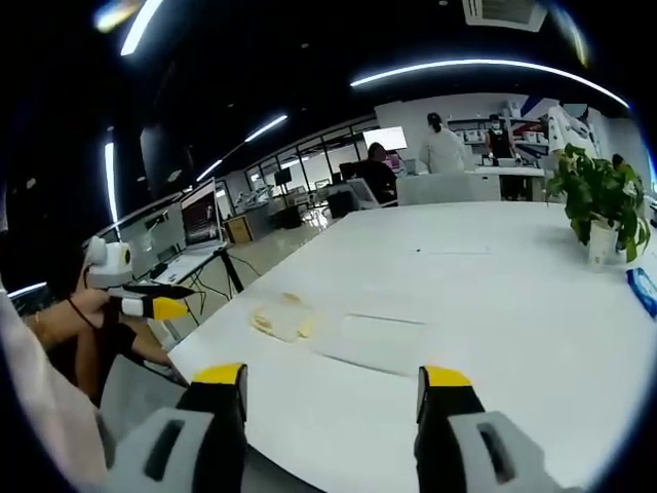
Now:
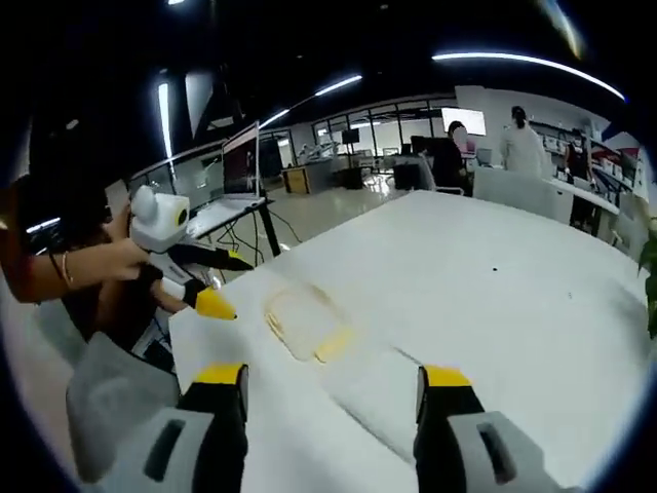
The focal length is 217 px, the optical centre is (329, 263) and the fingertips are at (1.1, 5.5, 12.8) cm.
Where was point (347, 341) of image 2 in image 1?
[320, 320]
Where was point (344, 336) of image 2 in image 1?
[317, 318]
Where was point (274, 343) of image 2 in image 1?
[264, 338]
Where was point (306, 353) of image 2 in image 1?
[292, 336]
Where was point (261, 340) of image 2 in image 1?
[252, 339]
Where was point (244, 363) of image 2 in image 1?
[243, 362]
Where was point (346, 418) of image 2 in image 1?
[339, 364]
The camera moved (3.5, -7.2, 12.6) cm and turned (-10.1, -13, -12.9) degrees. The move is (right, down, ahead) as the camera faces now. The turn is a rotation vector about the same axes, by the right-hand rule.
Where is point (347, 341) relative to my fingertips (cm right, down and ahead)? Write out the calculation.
In image 1: (320, 320)
Lens distortion: small
Without the rotation = (320, 320) rotated by (10.1, 13, 12.9) degrees = (361, 283)
Shift in y = 283 - 341 = -58 px
Pixels from centre = 283 - 263 = 20 px
Depth = (focal length * move down - pixels from centre * move ahead) / shift = (217 * (-7.2) - 20 * 12.6) / (-58) = (-1562.4 - 252) / (-58) = -1814.4 / (-58) = 31.3 cm
Right of the camera: about 2.6 cm
Down from the camera: about 11.8 cm
From the fingertips = (right, down, depth) - fingertips = (2.6, 11.8, 31.3) - (1.1, 5.5, 12.8) = (1.5, 6.3, 18.5) cm
Would closing now pinch that exact spot? no
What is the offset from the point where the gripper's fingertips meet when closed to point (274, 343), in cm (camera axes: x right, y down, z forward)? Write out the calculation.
In image 1: (264, 338)
Lens distortion: small
Without the rotation = (264, 338) rotated by (10.1, 13, 12.9) degrees = (307, 285)
Shift in y = 285 - 343 = -58 px
Pixels from centre = 285 - 263 = 22 px
Depth = (focal length * move down - pixels from centre * move ahead) / shift = (217 * (-7.2) - 22 * 12.6) / (-58) = (-1562.4 - 277.2) / (-58) = -1839.6 / (-58) = 31.7 cm
Right of the camera: about -8.7 cm
Down from the camera: about 12.7 cm
From the fingertips = (right, down, depth) - fingertips = (-8.7, 12.7, 31.7) - (1.1, 5.5, 12.8) = (-9.8, 7.2, 18.9) cm
Would closing now pinch that exact spot? no
